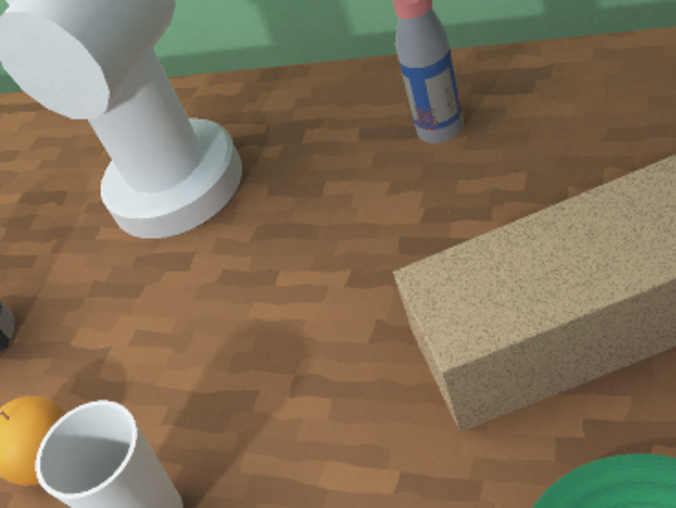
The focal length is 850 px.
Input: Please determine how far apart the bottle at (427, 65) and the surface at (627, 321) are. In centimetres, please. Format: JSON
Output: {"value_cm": 28.8}
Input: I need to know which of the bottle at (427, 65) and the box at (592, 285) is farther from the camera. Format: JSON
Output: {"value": "bottle"}
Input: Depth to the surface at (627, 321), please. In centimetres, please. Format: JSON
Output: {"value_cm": 54.4}
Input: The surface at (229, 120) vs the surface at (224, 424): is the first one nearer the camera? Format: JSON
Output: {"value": false}
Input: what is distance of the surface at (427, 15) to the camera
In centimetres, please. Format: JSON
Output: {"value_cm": 70.3}
